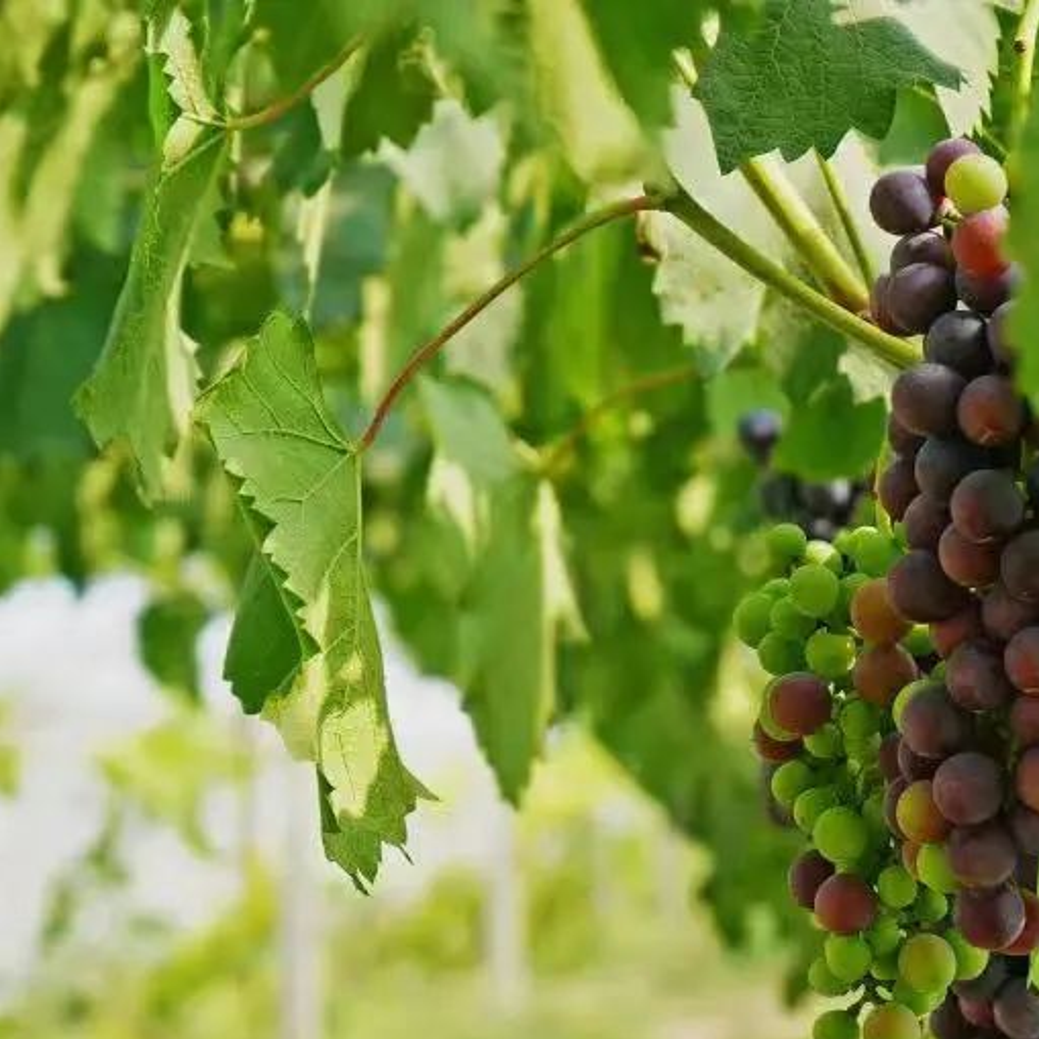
What's the overall length of the green leaf at column 315, row 582?

111mm, roughly.

What's the as-the-crow-flies distance from the green leaf at column 315, row 582 to the leaf stem at column 495, row 297?

It comes to 83mm.

